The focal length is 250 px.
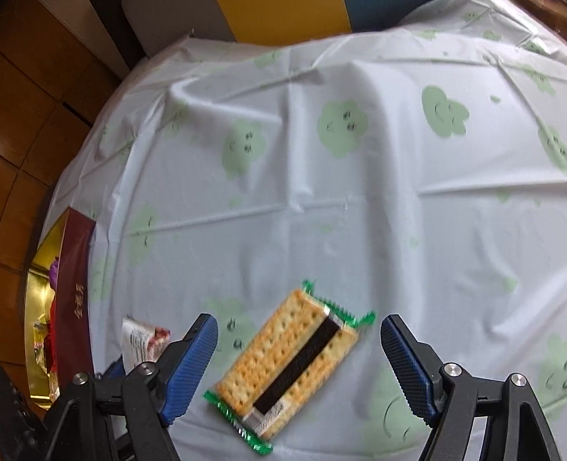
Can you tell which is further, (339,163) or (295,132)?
(295,132)

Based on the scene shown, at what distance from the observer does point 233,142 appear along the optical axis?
23.7cm

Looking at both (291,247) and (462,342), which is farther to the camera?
(291,247)

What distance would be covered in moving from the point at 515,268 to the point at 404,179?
0.103 meters

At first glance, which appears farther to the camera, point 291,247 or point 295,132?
point 295,132

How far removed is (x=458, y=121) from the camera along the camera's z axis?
0.165m

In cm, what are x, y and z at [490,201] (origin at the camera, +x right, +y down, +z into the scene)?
(14.5, -2.4, 13.5)

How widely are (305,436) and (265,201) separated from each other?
17.0 centimetres

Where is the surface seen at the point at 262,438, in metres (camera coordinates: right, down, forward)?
(-0.015, 0.124, 0.114)

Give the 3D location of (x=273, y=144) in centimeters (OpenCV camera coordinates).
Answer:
(-0.9, -7.7, 21.8)

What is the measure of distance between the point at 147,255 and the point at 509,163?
1.091 ft

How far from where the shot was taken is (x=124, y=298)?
0.708 ft

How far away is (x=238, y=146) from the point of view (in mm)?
232

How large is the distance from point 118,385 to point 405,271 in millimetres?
158

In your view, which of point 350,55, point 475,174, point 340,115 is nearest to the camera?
point 475,174

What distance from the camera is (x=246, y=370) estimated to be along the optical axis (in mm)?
134

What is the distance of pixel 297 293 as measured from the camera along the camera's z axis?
144mm

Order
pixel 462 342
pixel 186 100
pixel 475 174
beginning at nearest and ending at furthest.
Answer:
pixel 462 342
pixel 475 174
pixel 186 100

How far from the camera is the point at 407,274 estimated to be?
5.50 inches

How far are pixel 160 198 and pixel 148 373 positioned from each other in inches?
8.43

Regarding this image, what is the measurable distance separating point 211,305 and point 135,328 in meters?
0.069

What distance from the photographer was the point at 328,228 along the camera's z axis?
0.171 meters

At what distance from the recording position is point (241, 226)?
19.6 centimetres
